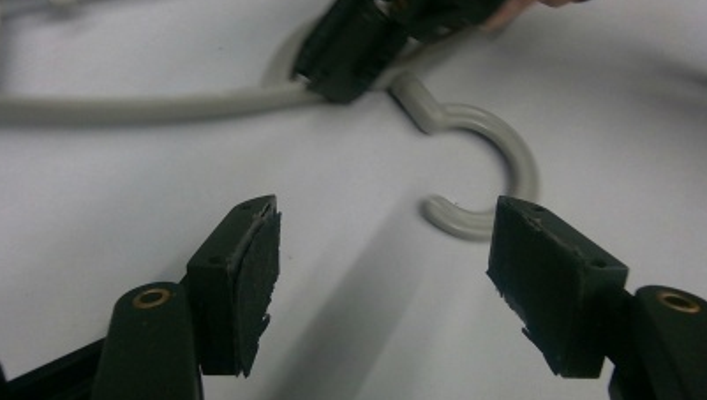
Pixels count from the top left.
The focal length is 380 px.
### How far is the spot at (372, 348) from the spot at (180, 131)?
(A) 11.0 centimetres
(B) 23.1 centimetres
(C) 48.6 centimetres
A

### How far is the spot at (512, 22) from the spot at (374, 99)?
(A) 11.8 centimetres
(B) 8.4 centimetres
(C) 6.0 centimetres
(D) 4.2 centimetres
A

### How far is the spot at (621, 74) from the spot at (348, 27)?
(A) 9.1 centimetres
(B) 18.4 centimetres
B

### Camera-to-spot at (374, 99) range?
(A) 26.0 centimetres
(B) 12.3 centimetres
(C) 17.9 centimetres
C

